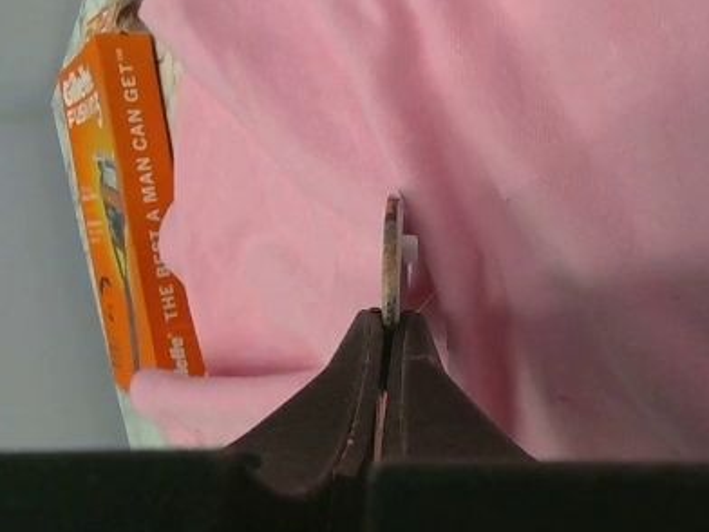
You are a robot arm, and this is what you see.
**Tell me how far into the scene pixel (427, 312) sits, measured from the camera.**
16 cm

**Range to pixel (337, 313)?**
21 cm

**So how far away from us is pixel (652, 216) in this picture?**
12 cm

**Is pixel (668, 502) nearer to the camera than pixel (530, 85), or the other way round?**
pixel (668, 502)

**Pixel (532, 209) is how far from the camera?**
14 cm

**Estimate, in the real 3D scene, the distance from pixel (532, 209) to pixel (668, 502).**
12 cm

